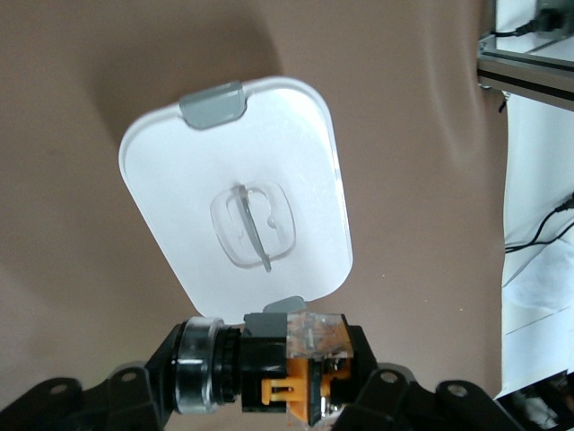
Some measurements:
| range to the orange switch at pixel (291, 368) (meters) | 0.117 |
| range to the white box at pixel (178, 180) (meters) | 0.385 |
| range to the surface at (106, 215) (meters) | 0.549 |
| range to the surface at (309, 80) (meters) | 0.510 |
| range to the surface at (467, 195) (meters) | 0.692 |
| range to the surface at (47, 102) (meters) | 0.452 |
